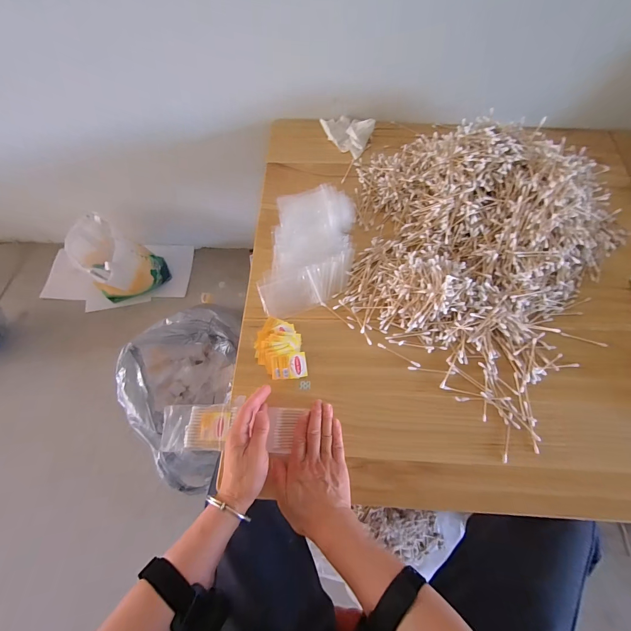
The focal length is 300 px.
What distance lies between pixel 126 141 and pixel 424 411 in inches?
83.40

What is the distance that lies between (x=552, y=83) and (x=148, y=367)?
1.519m

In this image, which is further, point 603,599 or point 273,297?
point 603,599

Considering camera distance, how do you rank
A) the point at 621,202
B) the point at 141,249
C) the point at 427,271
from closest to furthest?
1. the point at 427,271
2. the point at 621,202
3. the point at 141,249

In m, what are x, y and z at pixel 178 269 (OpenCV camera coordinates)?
(-0.674, -0.228, 1.470)

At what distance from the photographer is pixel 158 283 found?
138.5 cm

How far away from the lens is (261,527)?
0.419 metres

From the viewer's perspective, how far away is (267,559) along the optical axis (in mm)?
398

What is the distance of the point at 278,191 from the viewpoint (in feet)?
2.169

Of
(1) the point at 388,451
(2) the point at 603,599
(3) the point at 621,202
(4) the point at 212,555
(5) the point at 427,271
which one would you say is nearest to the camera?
(4) the point at 212,555

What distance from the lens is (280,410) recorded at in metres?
0.478

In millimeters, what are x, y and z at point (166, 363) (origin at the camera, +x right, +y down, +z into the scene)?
(-566, 184, 1131)

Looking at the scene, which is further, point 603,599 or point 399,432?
point 603,599

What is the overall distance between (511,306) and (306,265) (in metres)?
0.370

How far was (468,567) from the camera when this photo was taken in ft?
1.482

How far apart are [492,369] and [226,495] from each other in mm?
446

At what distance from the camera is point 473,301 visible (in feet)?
1.712

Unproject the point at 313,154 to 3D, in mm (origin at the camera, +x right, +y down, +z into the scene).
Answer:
(-4, -396, 731)

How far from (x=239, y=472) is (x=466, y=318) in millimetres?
429

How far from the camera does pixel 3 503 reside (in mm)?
1106

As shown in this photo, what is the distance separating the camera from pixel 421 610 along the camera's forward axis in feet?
0.939

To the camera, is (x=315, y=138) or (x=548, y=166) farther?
(x=315, y=138)

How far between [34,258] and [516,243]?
2723 mm
